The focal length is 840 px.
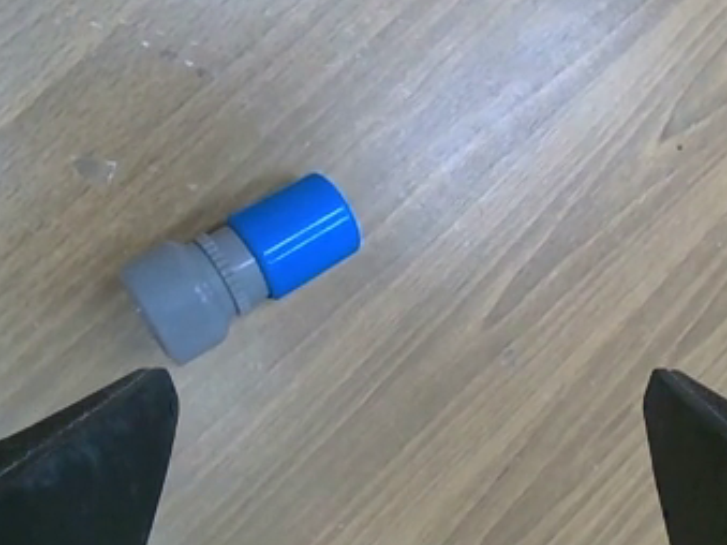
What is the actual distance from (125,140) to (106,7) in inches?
1.44

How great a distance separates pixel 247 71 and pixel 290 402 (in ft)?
0.34

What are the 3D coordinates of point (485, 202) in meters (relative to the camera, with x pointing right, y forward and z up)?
(0.043, 0.289, 0.024)

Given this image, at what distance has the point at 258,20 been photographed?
0.832ft

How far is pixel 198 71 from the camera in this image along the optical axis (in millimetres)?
250

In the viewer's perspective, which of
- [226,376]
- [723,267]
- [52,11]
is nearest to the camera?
[52,11]

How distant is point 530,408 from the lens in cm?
30.8

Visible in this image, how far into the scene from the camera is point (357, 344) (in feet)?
0.92

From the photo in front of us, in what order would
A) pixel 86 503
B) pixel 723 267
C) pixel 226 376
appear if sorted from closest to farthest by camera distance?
pixel 86 503 < pixel 226 376 < pixel 723 267

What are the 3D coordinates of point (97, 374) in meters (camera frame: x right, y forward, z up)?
(-0.077, 0.253, -0.030)

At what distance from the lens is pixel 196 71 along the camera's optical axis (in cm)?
25.0

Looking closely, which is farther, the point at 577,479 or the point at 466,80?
the point at 577,479

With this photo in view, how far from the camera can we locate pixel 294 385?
0.901 ft

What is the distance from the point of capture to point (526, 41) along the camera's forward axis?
0.934ft

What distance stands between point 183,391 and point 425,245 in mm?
91

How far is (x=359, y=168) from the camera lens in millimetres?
271

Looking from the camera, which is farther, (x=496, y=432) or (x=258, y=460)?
(x=496, y=432)

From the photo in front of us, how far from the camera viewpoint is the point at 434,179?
11.04 inches

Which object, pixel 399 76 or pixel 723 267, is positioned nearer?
pixel 399 76

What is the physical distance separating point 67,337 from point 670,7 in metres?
0.24

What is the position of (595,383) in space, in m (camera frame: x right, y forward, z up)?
(0.089, 0.316, -0.043)

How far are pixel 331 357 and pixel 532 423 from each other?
0.278 feet

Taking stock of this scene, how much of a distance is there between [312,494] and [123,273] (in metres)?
0.10
